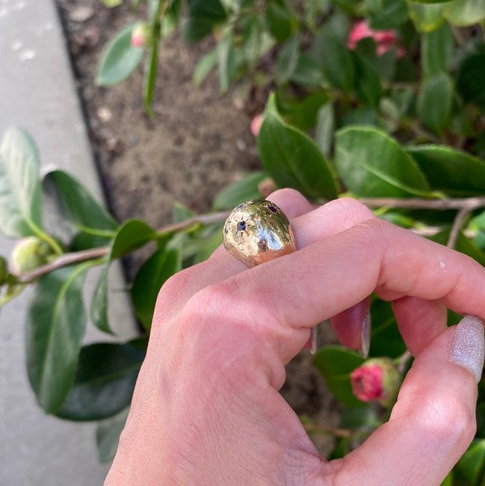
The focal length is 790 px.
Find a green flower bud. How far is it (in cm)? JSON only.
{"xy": [377, 381], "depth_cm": 32.1}
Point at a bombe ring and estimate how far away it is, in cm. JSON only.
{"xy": [257, 232], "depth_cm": 23.6}
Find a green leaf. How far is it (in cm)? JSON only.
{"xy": [55, 334], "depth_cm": 34.5}
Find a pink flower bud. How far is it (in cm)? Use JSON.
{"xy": [377, 37], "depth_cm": 48.6}
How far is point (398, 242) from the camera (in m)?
0.234
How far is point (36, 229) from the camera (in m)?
0.360
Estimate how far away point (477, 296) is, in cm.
24.0
